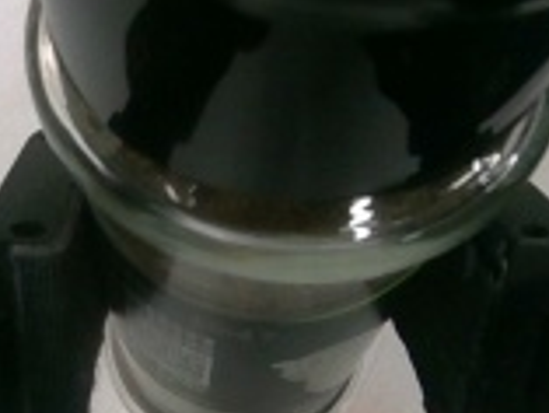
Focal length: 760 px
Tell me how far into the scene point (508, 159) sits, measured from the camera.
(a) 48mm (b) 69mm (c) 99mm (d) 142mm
b

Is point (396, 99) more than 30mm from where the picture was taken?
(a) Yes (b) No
a

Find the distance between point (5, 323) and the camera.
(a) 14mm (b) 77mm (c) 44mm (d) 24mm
b

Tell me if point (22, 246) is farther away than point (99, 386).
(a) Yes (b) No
b

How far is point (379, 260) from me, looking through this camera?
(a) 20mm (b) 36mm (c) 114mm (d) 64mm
d

